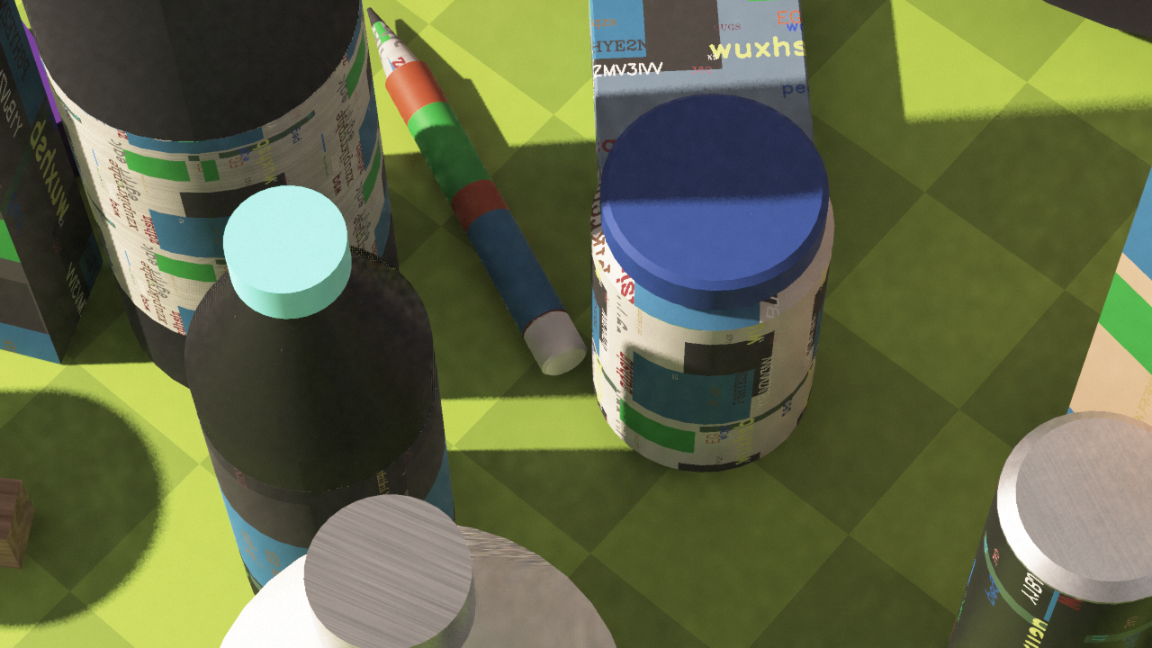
Can you measure the jar at x=708, y=281 to the spot at pixel x=3, y=299? Roughly is fine.
Answer:
23 cm
Is the jar at x=708, y=281 less than 140 cm from the camera? True or false?
Answer:
true
How far off is the spot at pixel x=86, y=286 from whoever took this picture? Roughly is fine.
Answer:
85 cm
Estimate depth: the spot at pixel x=793, y=403. Roughly is fine.
Answer:
81 cm
Does the spot at pixel x=248, y=310 appear deeper in the image than the marker at x=479, y=206? True or false?
Answer:
false
How far away from the viewer does the spot at pixel x=733, y=117 sit? Roughly is fine.
Answer:
75 cm
